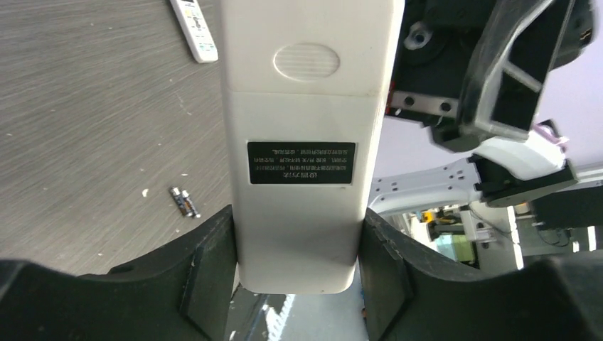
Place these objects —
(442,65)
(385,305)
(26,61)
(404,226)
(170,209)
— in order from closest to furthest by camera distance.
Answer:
1. (385,305)
2. (442,65)
3. (26,61)
4. (170,209)
5. (404,226)

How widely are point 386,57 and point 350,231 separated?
0.066 metres

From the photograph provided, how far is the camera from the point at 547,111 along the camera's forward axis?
0.692 metres

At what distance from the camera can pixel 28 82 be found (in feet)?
0.930

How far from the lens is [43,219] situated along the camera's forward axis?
0.269 m

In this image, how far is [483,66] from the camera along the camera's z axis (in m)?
0.102

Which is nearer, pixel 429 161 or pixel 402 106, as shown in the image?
pixel 402 106

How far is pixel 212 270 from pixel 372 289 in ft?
0.175

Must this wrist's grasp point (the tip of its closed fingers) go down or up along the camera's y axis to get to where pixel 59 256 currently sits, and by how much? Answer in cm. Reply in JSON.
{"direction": "down", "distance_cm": 5.8}

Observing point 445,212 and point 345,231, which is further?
point 445,212

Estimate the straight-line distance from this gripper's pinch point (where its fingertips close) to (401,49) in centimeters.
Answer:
11.5

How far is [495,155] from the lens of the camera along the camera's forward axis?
38.7 cm

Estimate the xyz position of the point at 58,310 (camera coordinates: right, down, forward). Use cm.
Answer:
(-3.2, 1.8, 4.0)

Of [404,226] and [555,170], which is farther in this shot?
[404,226]

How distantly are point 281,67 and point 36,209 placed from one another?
293 mm

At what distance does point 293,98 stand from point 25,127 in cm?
30.2

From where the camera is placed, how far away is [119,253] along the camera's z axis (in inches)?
12.52

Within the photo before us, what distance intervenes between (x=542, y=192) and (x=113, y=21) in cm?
62.8

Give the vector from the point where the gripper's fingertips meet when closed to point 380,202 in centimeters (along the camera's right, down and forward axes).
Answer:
(14.1, 3.7, 39.0)

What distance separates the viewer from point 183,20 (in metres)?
0.462

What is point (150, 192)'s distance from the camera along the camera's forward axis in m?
0.367

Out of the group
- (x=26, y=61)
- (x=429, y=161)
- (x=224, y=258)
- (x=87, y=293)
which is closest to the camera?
(x=87, y=293)

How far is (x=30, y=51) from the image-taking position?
0.292 metres

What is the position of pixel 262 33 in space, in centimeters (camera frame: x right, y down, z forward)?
(-1.1, -4.0, 8.9)

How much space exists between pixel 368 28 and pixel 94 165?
1.083 ft

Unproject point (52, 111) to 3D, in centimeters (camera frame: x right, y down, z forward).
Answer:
(-24.2, -5.8, 29.5)

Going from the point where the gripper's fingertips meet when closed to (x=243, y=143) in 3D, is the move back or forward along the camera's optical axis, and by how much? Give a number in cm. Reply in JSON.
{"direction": "back", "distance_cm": 4.5}
